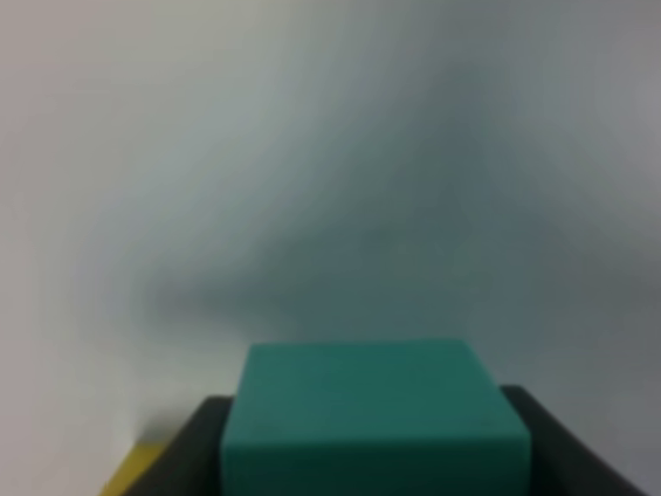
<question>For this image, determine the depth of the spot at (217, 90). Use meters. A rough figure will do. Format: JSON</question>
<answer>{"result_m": 0.18}</answer>
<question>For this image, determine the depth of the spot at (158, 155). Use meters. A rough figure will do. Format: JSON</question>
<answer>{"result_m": 0.18}</answer>
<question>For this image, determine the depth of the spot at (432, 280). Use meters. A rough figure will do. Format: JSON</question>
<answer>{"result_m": 0.18}</answer>
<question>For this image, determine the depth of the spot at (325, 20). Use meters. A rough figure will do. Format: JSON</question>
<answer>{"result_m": 0.18}</answer>
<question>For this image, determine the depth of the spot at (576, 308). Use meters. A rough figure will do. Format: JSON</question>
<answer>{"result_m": 0.18}</answer>
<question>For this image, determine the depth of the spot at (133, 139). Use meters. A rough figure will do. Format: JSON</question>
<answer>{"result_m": 0.18}</answer>
